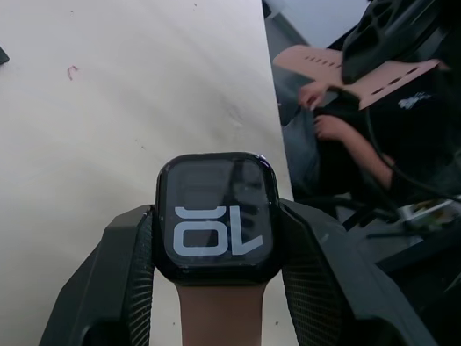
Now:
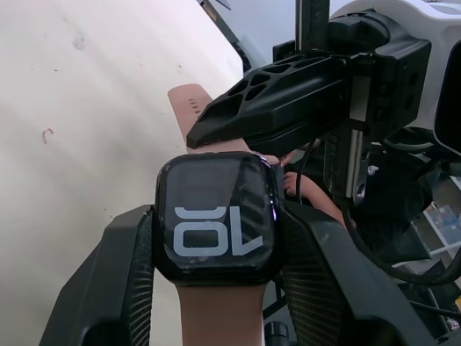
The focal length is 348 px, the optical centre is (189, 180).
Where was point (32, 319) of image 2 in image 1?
hidden
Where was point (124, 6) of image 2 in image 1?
out of view
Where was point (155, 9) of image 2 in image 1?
out of view
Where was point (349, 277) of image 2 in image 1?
on the gripper
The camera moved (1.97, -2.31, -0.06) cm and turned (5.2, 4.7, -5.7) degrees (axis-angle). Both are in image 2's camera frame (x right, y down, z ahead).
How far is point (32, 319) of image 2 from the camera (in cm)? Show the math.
Same point in image 1: hidden, so can't triangulate
Estimated depth ~ 12.3 cm
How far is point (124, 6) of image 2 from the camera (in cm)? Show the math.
Same point in image 1: out of view, so can't triangulate
Estimated depth ~ 33.8 cm
